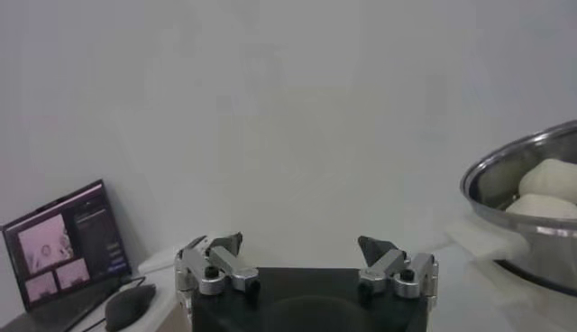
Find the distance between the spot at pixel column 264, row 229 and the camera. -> Around 27.9 inches.
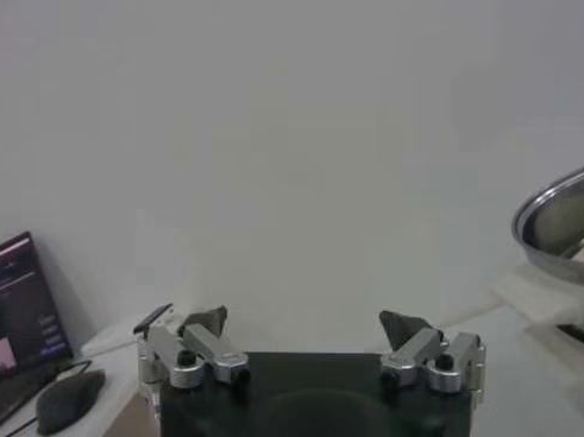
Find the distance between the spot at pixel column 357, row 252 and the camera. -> Around 25.9 inches.
